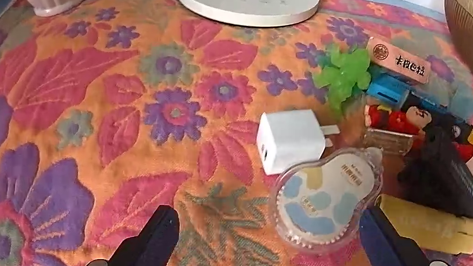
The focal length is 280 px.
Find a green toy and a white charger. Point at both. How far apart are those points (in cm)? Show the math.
Green toy: at (342, 75), depth ≈ 18.6 cm
White charger: at (289, 146), depth ≈ 13.9 cm
Offset in the image plane ≈ 6.1 cm
Depth offset = 18.6 - 13.9 = 4.7 cm
Straight-line distance = sqrt(offset in the image plane^2 + depth offset^2) = sqrt(6.1^2 + 4.7^2) = 7.7 cm
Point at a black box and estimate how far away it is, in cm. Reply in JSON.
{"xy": [442, 176], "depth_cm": 13.4}
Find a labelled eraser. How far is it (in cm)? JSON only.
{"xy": [398, 61], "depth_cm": 19.8}
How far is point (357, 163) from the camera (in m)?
0.15
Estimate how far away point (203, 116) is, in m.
0.17
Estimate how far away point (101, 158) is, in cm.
14.0
